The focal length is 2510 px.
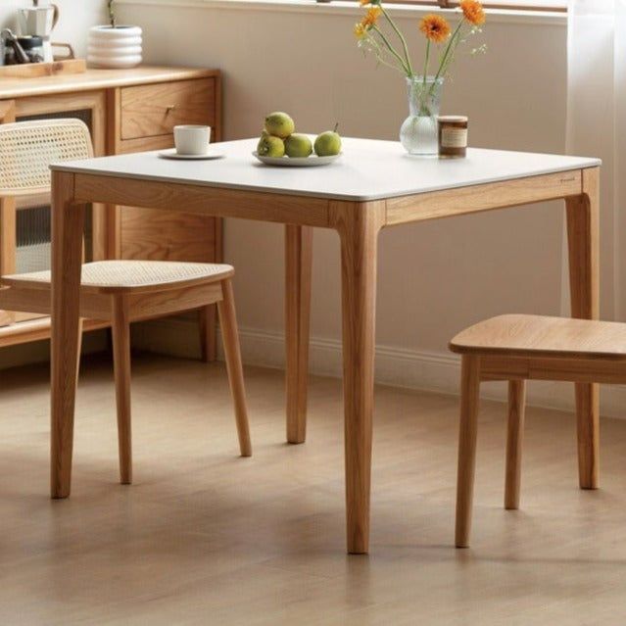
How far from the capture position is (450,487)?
530cm

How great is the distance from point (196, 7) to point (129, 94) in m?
0.55

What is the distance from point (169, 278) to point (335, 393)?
4.67 feet

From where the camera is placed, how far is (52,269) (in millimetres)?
5032

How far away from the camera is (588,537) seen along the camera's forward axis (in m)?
4.76

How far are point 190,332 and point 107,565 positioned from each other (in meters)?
2.95

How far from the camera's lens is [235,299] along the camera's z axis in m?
7.31

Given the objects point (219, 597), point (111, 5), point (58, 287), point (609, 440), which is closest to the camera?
point (219, 597)

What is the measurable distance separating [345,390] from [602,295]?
183cm

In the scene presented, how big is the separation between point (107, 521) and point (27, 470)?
0.63 m

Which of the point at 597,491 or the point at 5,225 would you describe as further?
the point at 5,225

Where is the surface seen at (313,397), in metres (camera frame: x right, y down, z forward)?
(0.00, 0.22, 6.61)

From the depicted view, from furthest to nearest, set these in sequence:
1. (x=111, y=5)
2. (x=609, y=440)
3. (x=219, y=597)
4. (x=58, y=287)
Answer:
(x=111, y=5) → (x=609, y=440) → (x=58, y=287) → (x=219, y=597)

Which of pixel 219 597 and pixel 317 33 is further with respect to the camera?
pixel 317 33

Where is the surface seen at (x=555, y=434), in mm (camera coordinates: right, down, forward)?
(581, 291, 6010)

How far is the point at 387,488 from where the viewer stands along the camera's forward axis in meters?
5.29

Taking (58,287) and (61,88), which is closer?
(58,287)

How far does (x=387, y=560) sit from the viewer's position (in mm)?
4530

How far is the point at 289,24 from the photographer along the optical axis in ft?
22.7

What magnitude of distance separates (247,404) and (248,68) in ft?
3.61

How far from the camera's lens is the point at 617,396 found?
20.5 feet

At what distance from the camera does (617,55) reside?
5987 mm

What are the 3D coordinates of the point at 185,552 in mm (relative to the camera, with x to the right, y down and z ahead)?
(-233, 437, 4596)
